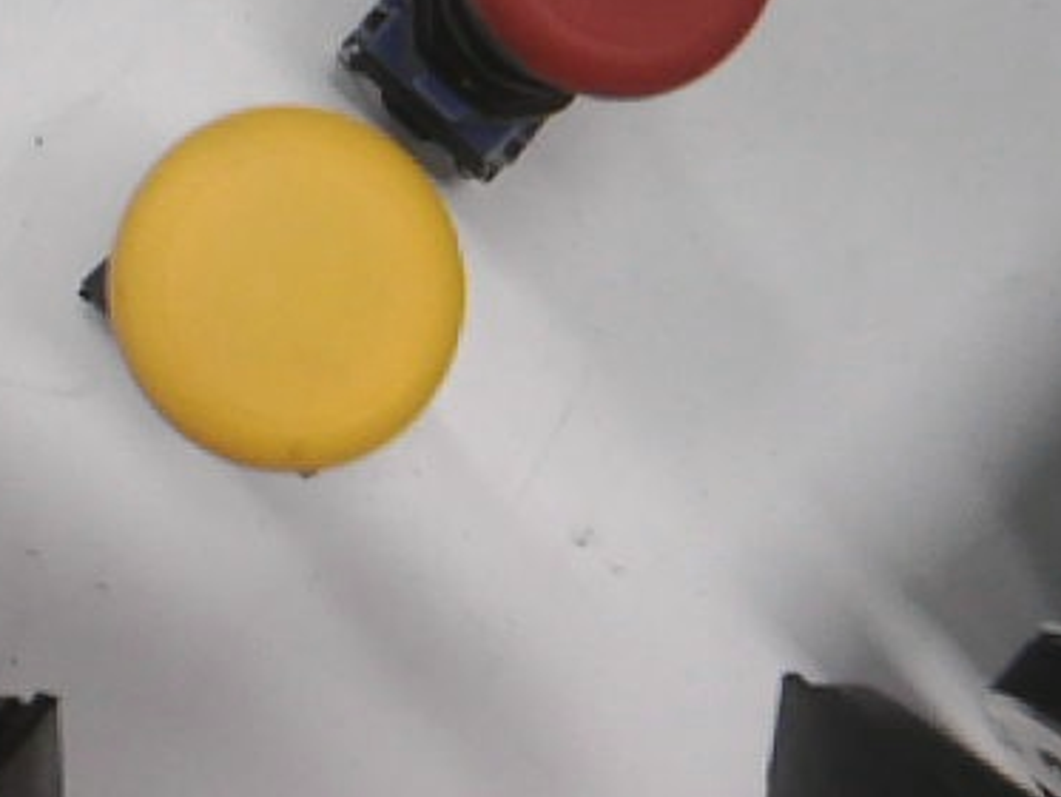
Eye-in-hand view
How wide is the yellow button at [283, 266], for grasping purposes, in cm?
around 3.8 cm
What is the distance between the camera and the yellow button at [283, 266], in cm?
around 14.7 cm
